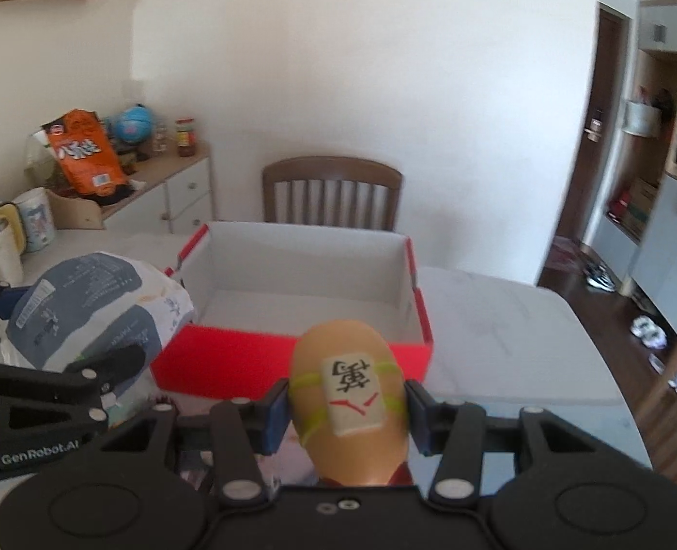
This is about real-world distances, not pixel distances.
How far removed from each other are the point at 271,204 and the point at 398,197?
16.17 inches

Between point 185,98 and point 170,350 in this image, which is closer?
point 170,350

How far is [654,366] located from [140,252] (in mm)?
2349

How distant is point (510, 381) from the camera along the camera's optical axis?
1.305 ft

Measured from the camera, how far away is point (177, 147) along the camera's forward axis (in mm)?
1184

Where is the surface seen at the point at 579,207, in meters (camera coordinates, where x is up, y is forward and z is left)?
(0.623, 2.572, -2.060)

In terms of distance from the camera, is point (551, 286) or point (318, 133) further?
point (551, 286)

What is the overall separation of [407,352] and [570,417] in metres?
0.251

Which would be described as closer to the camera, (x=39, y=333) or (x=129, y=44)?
(x=39, y=333)

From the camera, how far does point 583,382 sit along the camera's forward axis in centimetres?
39.5

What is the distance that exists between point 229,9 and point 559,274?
2.515m

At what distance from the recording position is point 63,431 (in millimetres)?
89

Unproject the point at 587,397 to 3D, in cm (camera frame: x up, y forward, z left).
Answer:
(-15.5, 37.0, -32.7)

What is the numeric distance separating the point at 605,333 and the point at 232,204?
210.2 centimetres

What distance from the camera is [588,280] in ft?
7.013

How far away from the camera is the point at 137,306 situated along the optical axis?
0.568ft

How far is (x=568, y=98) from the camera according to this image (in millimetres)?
926

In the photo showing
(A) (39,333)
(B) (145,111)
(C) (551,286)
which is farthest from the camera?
(C) (551,286)

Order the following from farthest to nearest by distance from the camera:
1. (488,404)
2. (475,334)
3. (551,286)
(551,286), (475,334), (488,404)

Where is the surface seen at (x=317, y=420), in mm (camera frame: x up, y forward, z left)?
(-46, 108, 7)

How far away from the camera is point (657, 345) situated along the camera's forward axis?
152.2 centimetres

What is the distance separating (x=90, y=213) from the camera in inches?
26.99

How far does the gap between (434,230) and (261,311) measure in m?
0.921
